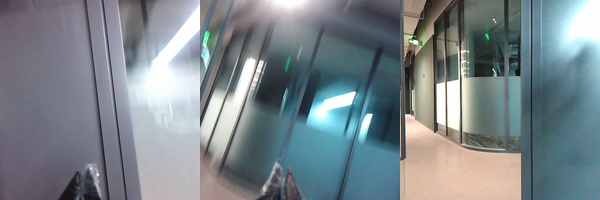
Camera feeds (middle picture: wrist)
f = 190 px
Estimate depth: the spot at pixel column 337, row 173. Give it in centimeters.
about 246.6 centimeters
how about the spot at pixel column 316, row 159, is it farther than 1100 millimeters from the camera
yes
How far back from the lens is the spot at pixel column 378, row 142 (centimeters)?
about 255.4 centimeters
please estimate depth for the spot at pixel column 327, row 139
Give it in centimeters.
about 247.2 centimeters
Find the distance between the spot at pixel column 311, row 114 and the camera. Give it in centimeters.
about 244.6 centimeters
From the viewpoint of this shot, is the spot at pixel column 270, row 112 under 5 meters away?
yes
